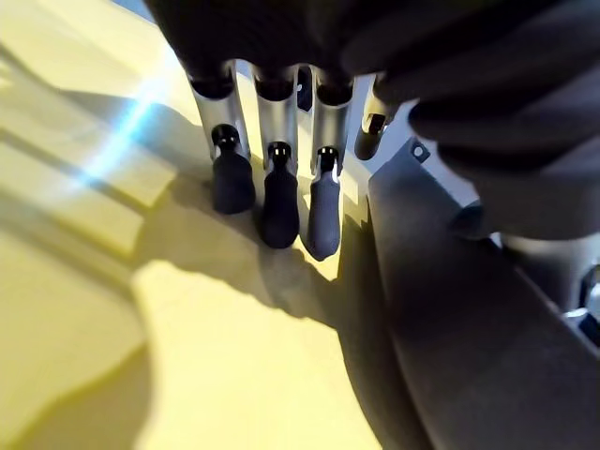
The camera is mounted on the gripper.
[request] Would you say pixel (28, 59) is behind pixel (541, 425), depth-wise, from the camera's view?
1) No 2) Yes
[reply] 2) Yes
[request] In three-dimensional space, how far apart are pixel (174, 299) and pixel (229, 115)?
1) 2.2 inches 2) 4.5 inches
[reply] 1) 2.2 inches
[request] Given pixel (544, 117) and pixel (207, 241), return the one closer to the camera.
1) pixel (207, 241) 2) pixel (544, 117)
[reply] 2) pixel (544, 117)
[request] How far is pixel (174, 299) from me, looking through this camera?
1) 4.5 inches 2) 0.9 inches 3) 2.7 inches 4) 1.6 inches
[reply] 3) 2.7 inches
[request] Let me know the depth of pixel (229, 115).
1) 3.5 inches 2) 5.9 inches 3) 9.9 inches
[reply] 1) 3.5 inches
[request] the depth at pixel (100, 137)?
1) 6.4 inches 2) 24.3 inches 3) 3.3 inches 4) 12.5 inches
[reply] 3) 3.3 inches
